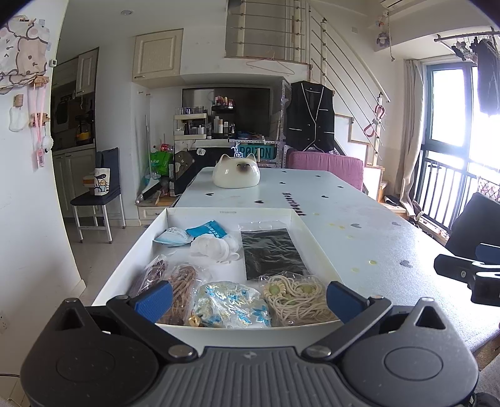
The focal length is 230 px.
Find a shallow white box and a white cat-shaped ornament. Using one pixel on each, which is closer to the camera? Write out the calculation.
Shallow white box: at (144, 250), depth ≈ 34.6 cm
White cat-shaped ornament: at (231, 172), depth ≈ 79.8 cm
Compare the depths: 34.6 < 79.8
Closer: shallow white box
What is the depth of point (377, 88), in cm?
183.6
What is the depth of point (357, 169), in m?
1.963
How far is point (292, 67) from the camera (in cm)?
170.4
